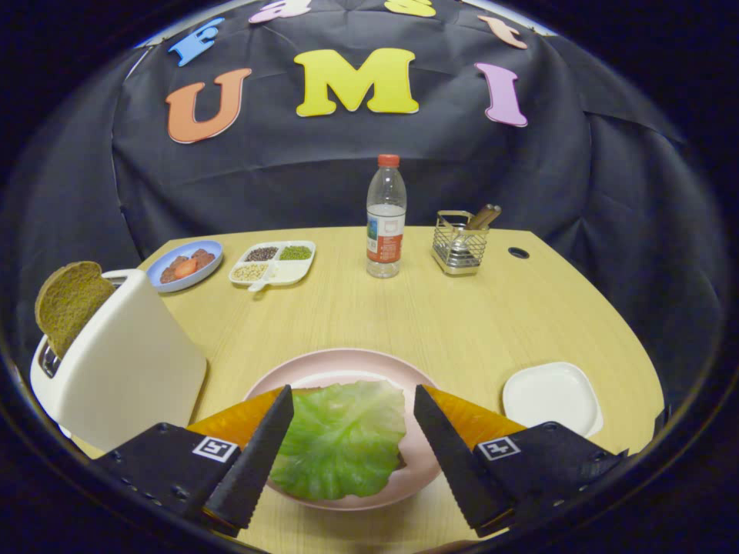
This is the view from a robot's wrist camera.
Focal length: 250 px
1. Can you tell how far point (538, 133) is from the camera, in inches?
22.3 inches
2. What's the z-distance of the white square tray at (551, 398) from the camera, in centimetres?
20.9 centimetres
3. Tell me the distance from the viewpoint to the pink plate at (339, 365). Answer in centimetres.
26.1 centimetres
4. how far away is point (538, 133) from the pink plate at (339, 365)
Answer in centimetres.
100.2 centimetres
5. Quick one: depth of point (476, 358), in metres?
0.285 metres
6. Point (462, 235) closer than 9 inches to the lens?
no
